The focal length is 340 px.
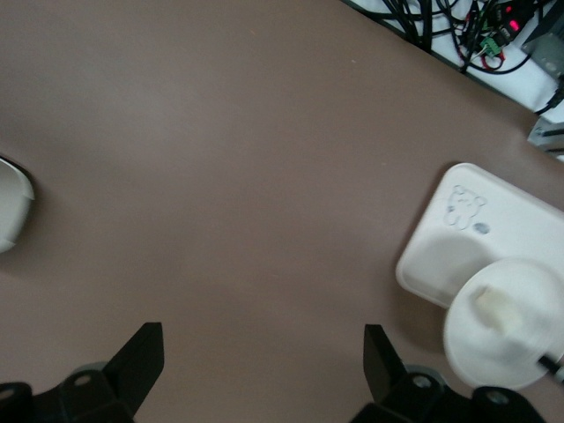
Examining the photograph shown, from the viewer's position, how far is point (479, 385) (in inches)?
21.60

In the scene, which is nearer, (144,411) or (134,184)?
(134,184)

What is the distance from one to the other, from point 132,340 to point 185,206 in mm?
391

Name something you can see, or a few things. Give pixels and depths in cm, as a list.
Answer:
- tray (511, 234): 55.8 cm

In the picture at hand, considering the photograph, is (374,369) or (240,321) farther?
(240,321)

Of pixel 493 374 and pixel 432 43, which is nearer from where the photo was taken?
pixel 432 43

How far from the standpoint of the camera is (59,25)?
46.8 centimetres

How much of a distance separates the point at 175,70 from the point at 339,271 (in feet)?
1.270

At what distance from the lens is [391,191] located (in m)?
0.534

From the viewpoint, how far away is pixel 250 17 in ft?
1.601

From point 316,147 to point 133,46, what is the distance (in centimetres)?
29.8

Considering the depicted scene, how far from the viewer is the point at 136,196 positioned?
501mm

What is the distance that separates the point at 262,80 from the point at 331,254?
0.925 feet

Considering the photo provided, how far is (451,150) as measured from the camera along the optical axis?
0.536 meters

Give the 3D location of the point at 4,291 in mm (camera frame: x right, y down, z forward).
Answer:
(-413, 112, 500)

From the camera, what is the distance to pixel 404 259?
54.6cm

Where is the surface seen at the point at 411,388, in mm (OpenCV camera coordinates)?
(39, 53, 103)

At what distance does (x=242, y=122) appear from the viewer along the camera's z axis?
502mm
